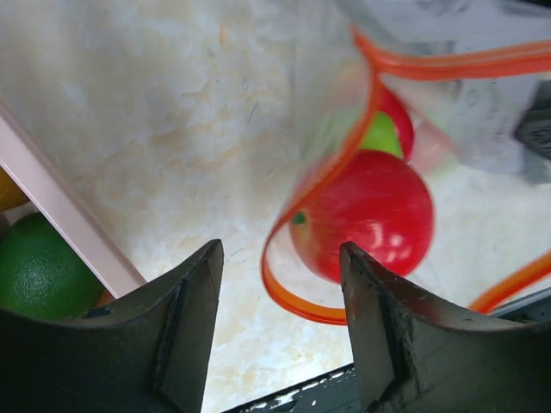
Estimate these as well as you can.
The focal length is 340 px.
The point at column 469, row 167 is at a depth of 41.1 cm.
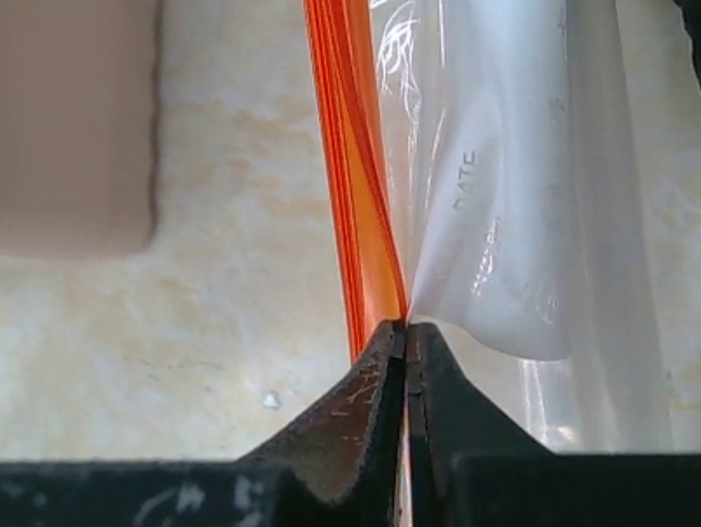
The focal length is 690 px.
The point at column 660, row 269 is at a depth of 25.8 cm.
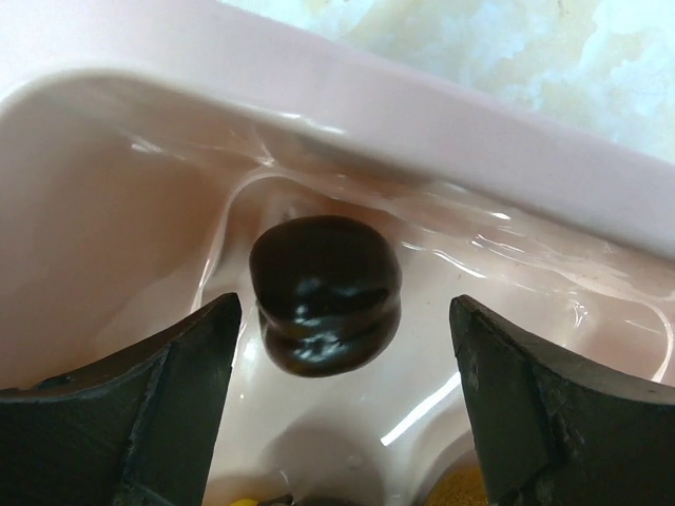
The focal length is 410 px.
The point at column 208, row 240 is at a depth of 19.0 cm.
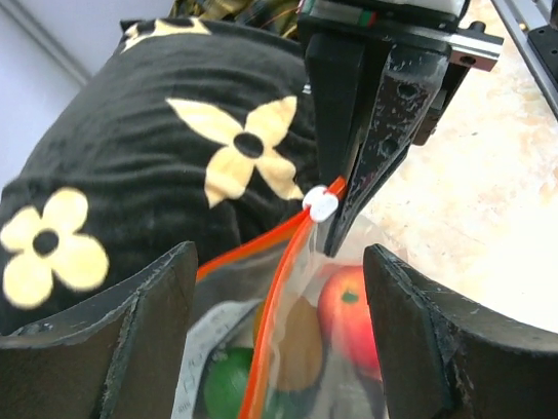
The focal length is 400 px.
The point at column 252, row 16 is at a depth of 55.1 cm.
